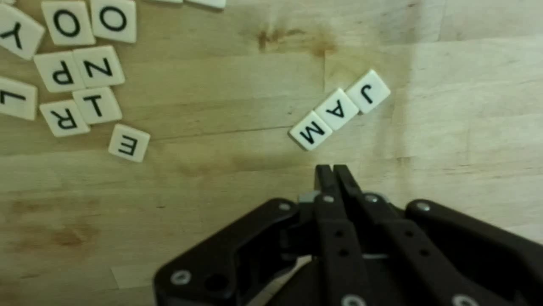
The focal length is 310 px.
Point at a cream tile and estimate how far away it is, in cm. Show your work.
Location: (96, 58)
Opposite edges: (79, 69), (120, 63)
Span in pixels = sqrt((120 - 79)**2 + (69 - 63)**2) = 41 px
Physical span ~ 2.0 cm
Depth = focal length * physical span / span in pixels = 310 * 2.0 / 41 = 15.1 cm
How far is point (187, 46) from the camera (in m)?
0.155
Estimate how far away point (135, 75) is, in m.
0.159
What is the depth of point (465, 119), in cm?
18.9
